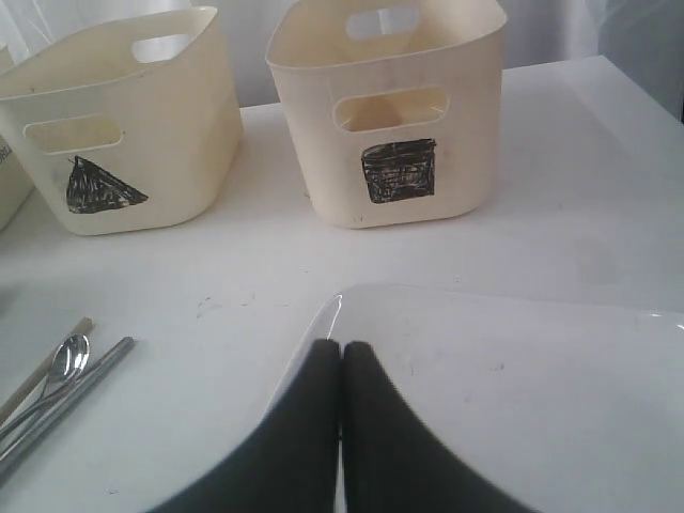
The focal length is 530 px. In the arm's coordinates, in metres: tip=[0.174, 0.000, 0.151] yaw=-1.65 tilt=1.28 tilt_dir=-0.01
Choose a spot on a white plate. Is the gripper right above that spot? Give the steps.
White plate: at (534, 385)
Spot straight below the gripper: below the image
Offset right in the image ≈ 0.082 m
Offset up in the image ≈ 0.118 m
Image right, in the arm's axes = (cos(yaw), sin(yaw)) = (cos(-1.65), sin(-1.65)) = (-0.079, -0.997)
Image up, in the arm's axes = (-sin(yaw), cos(yaw)) = (0.997, -0.079)
Move = offset right × image right + offset up × image up = 0.082 × (-0.079, -0.997) + 0.118 × (0.997, -0.079) = (0.111, -0.091) m
New position = tip + move = (0.174, 0.000) + (0.111, -0.091) = (0.285, -0.091) m
Length of the move = √(0.111² + (-0.091)²) = 0.144 m
Lined up (within 0.02 m)? 0.144 ≥ 0.02, so no
